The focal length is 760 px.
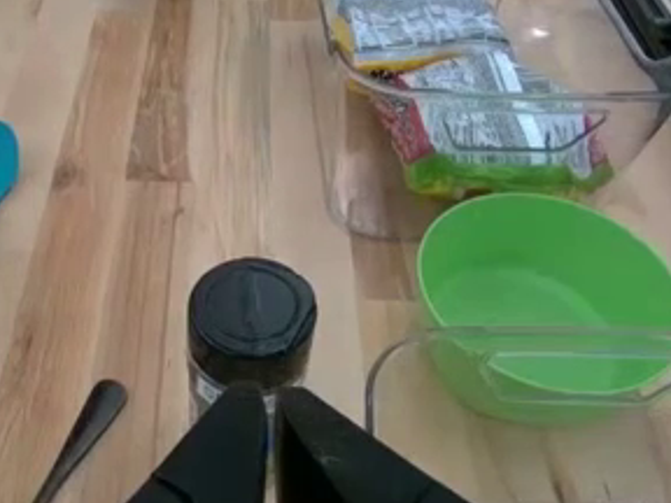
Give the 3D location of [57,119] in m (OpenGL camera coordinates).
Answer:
(-0.182, 0.087, -0.474)

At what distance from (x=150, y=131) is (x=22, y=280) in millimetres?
142

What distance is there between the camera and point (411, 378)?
1.233 ft

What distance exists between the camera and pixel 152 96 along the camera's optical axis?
0.501 metres

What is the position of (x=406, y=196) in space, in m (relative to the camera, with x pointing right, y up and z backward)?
(0.038, 0.031, -0.452)

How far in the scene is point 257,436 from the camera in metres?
0.083

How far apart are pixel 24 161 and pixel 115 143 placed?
5.8cm

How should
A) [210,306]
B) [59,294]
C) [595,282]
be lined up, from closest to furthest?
[210,306]
[59,294]
[595,282]

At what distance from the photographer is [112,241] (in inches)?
16.05

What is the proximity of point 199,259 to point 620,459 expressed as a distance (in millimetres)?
226

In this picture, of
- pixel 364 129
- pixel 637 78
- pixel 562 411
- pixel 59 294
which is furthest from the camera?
pixel 637 78

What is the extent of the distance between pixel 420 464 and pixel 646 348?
0.119 m

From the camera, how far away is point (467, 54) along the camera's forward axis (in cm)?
49.0

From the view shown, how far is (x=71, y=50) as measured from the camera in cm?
52.8

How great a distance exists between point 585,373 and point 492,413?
2.22 inches

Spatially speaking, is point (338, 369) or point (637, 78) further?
point (637, 78)

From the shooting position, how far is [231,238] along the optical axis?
422mm

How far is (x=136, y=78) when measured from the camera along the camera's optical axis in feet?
1.684

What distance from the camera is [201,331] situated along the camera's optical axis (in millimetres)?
246

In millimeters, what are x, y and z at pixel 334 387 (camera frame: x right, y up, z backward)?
(-2, -66, -365)

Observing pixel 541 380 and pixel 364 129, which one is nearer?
pixel 541 380

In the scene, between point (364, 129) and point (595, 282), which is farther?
point (364, 129)

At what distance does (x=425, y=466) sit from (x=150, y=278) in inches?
6.62
